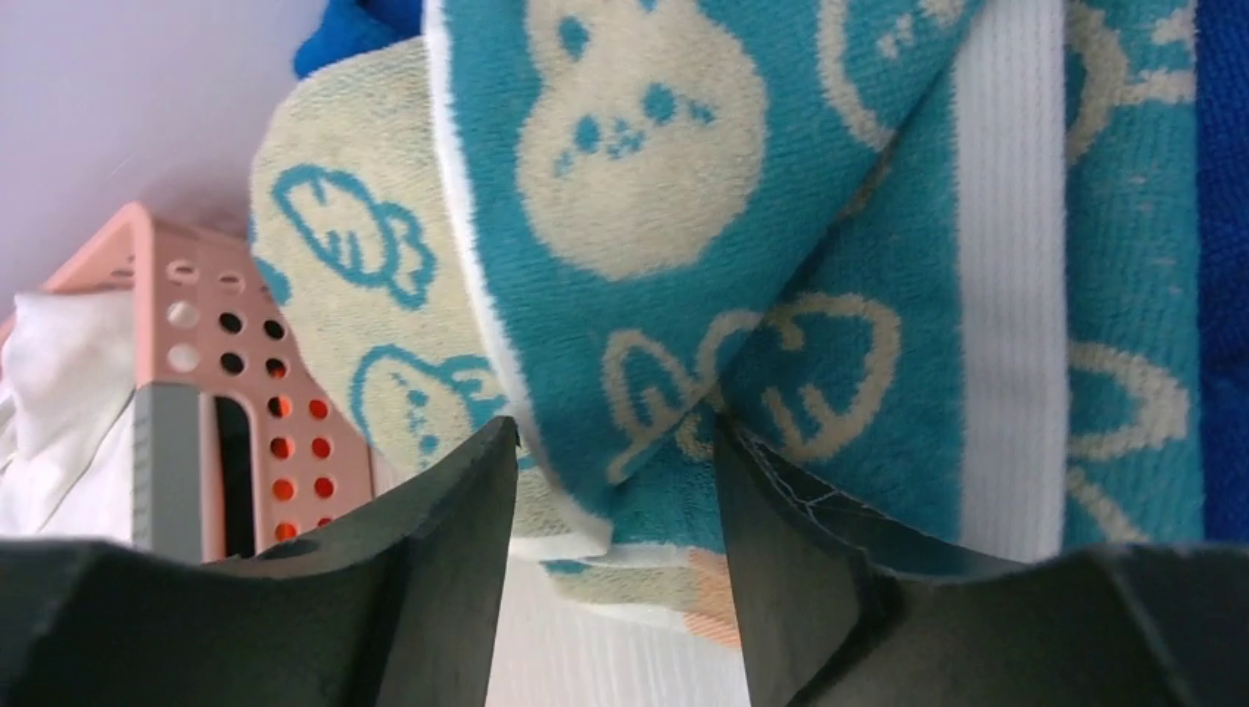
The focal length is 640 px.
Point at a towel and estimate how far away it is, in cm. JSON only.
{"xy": [657, 212], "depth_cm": 11.2}
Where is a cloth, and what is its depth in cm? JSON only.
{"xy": [67, 389], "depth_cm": 23.8}
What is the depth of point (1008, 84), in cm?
9.2
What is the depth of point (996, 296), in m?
0.099
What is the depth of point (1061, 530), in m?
0.098
